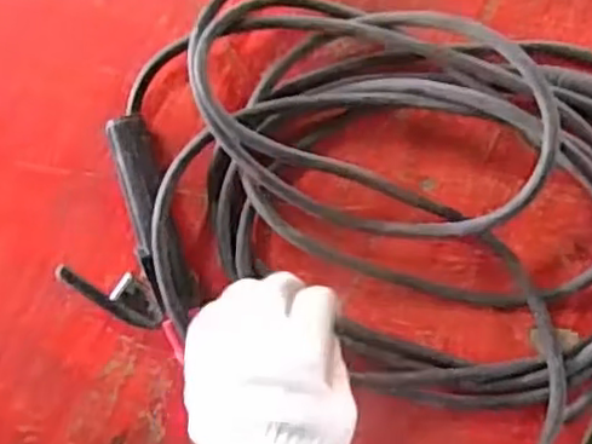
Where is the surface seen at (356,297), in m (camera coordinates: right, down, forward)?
(0.044, 0.055, 0.598)

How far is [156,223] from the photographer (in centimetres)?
58.0

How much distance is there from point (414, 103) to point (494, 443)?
0.822ft

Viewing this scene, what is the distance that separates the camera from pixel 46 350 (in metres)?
0.626

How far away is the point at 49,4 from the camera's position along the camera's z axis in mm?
635

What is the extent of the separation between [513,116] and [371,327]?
0.181 metres

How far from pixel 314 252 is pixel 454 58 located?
169 mm

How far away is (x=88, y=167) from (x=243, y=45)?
0.155m

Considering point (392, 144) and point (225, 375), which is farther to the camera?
point (392, 144)

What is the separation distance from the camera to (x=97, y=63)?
2.066ft

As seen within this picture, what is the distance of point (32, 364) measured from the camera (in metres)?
0.626

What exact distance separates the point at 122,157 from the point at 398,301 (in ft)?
0.755

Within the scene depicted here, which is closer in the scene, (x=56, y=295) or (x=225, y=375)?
(x=225, y=375)

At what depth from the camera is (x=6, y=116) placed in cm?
63.2

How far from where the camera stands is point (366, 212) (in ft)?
1.994

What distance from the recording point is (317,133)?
60.2cm

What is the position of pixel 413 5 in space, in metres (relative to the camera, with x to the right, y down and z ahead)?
(0.089, -0.164, 0.611)

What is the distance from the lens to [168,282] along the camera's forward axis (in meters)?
0.581

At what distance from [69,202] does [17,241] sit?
0.171ft

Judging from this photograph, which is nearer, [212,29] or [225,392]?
[225,392]

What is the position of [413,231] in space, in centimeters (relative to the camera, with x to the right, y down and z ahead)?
(8.1, 0.7, 56.3)
